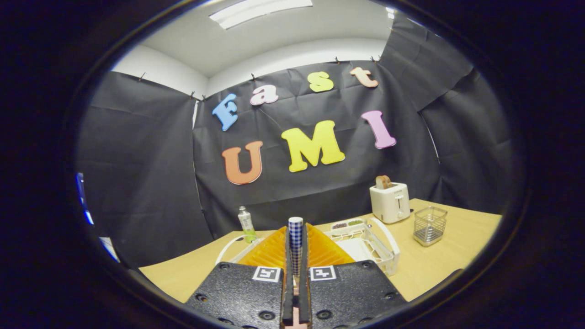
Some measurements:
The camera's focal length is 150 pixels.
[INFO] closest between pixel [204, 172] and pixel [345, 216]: Pixel [345, 216].
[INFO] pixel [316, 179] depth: 87.4 cm.
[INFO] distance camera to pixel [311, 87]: 98.2 cm.
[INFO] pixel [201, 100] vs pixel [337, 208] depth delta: 32.7 cm.
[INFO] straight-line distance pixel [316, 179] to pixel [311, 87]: 80.9 cm.
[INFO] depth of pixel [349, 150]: 87.8 cm.
